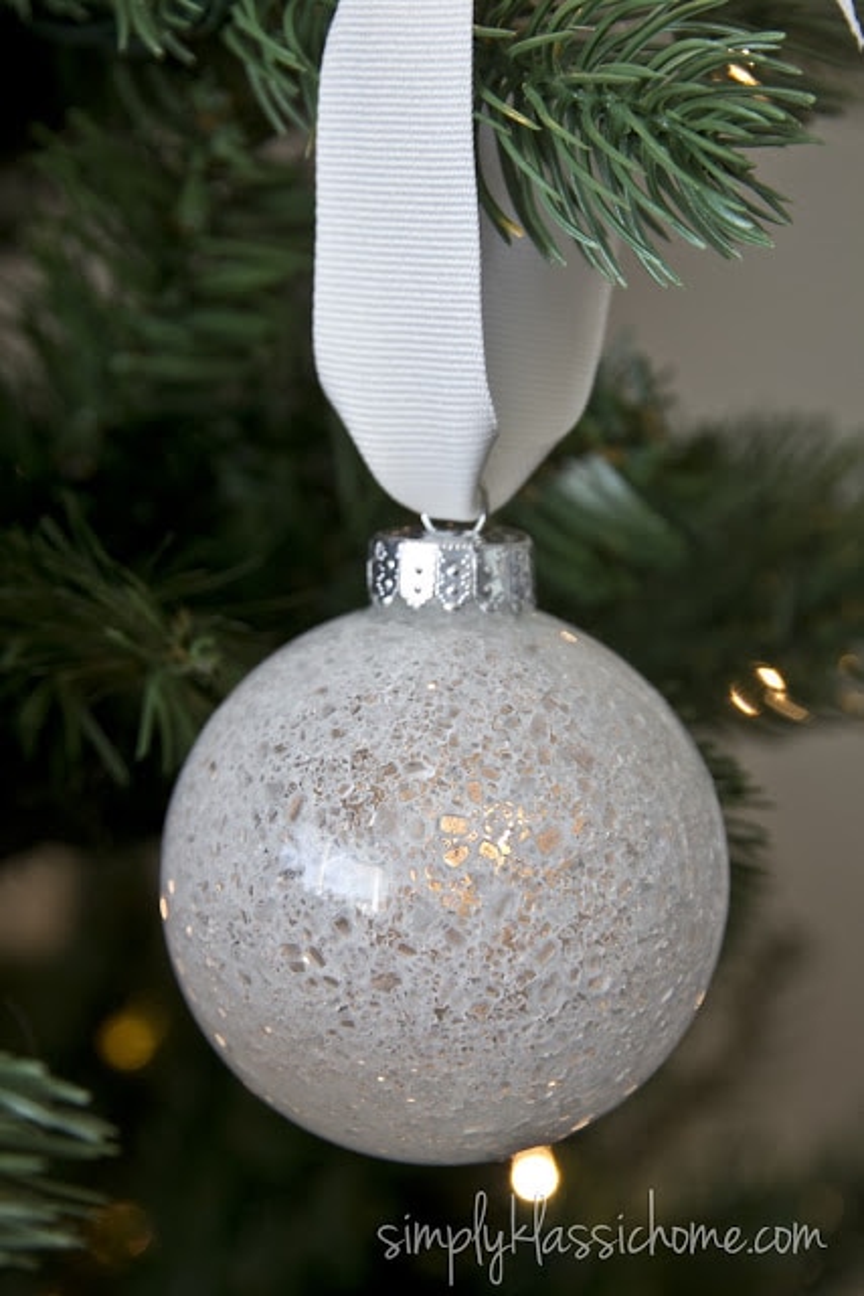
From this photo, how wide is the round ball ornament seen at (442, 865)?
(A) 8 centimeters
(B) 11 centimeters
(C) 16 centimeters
A
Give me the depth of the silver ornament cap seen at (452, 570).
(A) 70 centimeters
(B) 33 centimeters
B
